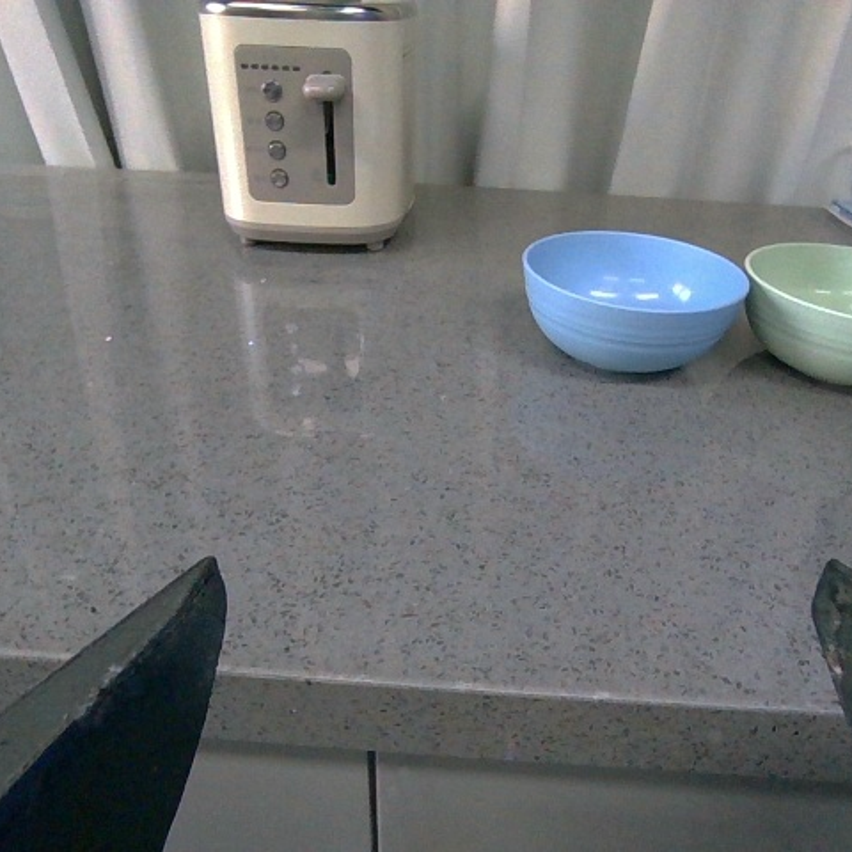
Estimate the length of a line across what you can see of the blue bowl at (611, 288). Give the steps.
True size ≈ 11.5 cm
Edges: (529, 301), (742, 301)
Size in the image = 742 − 529 = 213 px
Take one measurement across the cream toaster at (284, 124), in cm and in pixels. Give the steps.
True size ≈ 15.2 cm
Edges: (213, 124), (412, 124)
Size in the image = 412 − 213 = 199 px
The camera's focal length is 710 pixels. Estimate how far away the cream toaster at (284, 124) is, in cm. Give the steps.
Distance from the camera = focal length × true size ÷ size in the image = 710 × 15.2 ÷ 199 = 54.2 cm
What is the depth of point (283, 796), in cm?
26.0
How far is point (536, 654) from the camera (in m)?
0.247
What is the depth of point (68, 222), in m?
0.639
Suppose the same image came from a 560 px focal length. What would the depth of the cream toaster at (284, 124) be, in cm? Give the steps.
Distance from the camera = focal length × true size ÷ size in the image = 560 × 15.2 ÷ 199 = 42.8 cm
